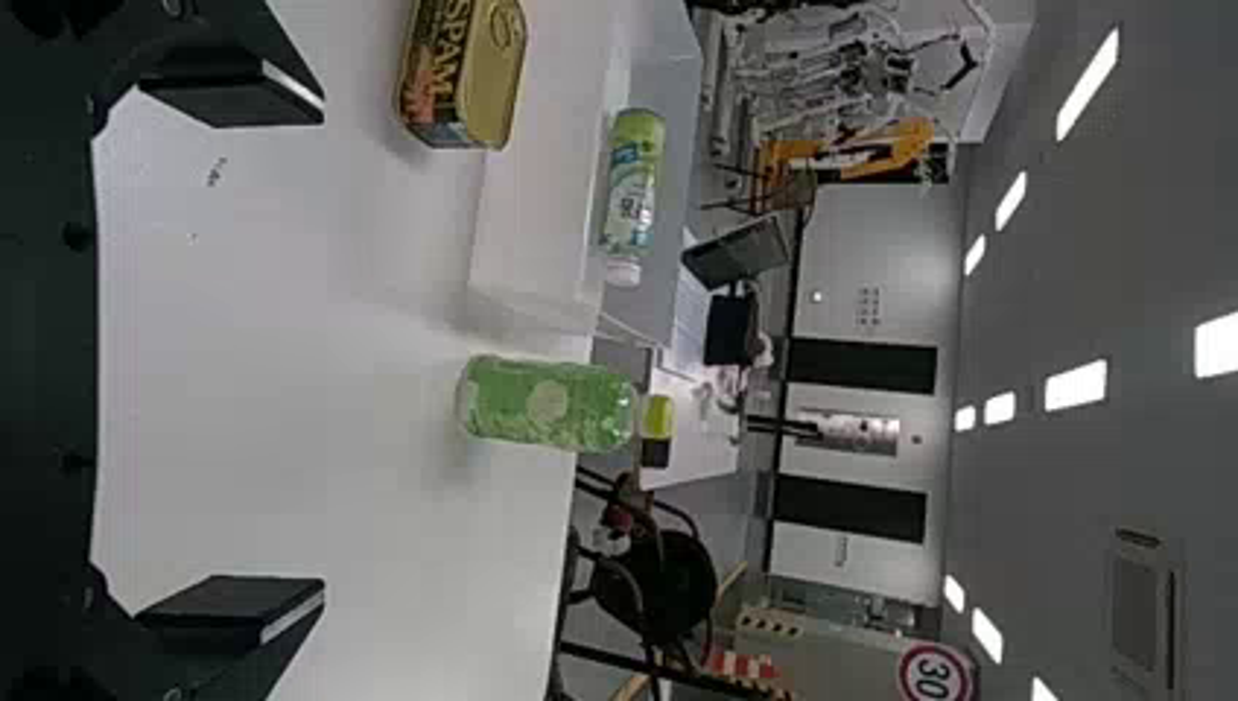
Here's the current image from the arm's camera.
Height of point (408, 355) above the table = 0.0 cm
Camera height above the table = 25.6 cm
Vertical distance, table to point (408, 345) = 0.0 cm
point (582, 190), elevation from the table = 9.0 cm
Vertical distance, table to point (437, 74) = 2.9 cm
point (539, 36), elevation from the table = 4.7 cm
